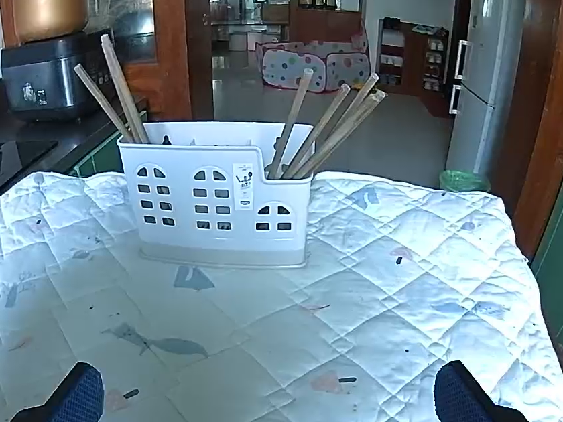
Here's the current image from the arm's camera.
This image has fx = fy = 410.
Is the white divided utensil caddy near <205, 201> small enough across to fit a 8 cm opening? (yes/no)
no
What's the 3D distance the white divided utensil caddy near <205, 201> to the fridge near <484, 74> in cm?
191.9
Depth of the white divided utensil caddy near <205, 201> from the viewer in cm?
41.0
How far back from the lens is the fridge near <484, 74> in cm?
170.5
